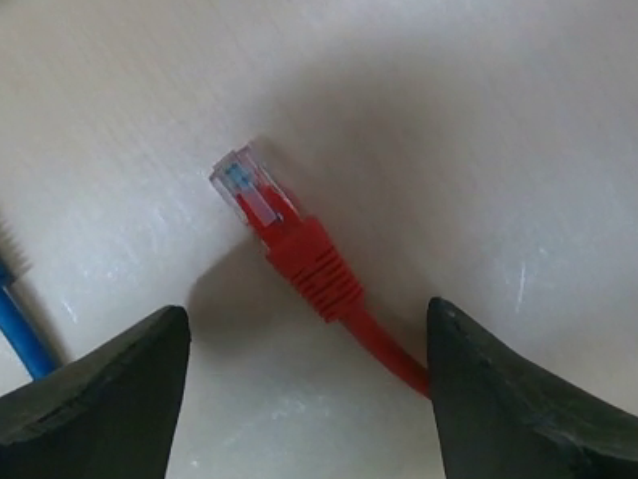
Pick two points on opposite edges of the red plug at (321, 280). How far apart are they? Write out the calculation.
Actual size ≈ 1.2 cm
Edge pixels: (303, 298), (343, 260)
Apparent size = √((343 − 303)² + (298 − 260)²) = 55 px
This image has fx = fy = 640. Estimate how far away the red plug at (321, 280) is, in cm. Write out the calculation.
Depth = focal length × actual size / apparent size = 640 × 1.2 / 55 = 14.0 cm
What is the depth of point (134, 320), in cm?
16.0
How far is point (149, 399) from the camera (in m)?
0.115
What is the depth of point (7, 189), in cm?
15.4
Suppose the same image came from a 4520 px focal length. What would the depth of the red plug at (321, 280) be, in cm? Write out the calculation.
Depth = focal length × actual size / apparent size = 4520 × 1.2 / 55 = 98.6 cm
